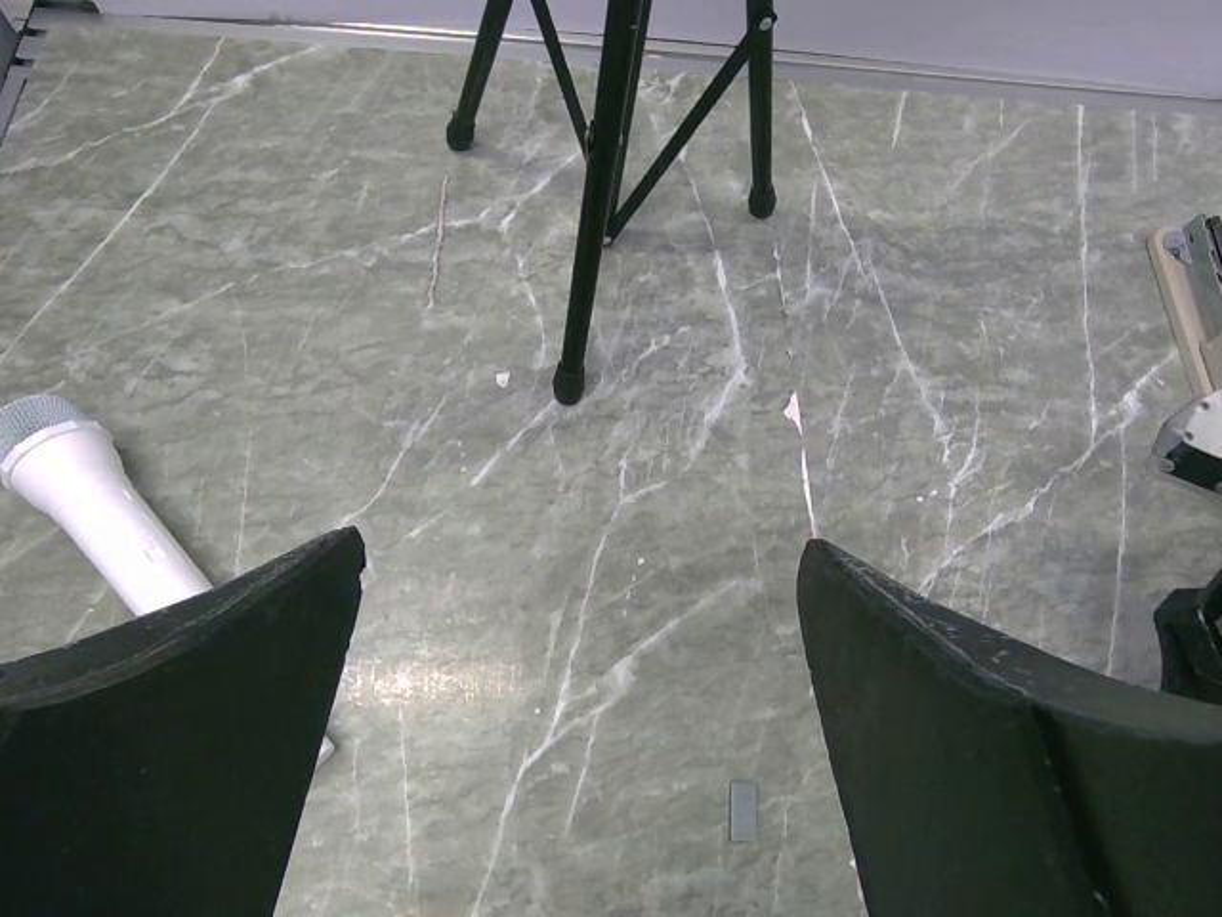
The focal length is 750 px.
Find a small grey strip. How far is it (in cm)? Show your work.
Position in the image: (745, 791)
Edge pixels: (743, 782), (743, 841)
Size in the image = 841 - 782 = 59 px
True size ≈ 2.7 cm
Depth = focal length · true size / size in the image = 750 · 2.7 / 59 = 34.3 cm
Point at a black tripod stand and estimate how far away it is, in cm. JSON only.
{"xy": [604, 138], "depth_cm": 32.1}
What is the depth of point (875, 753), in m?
0.104
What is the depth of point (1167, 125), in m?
0.599
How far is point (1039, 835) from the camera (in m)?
0.065
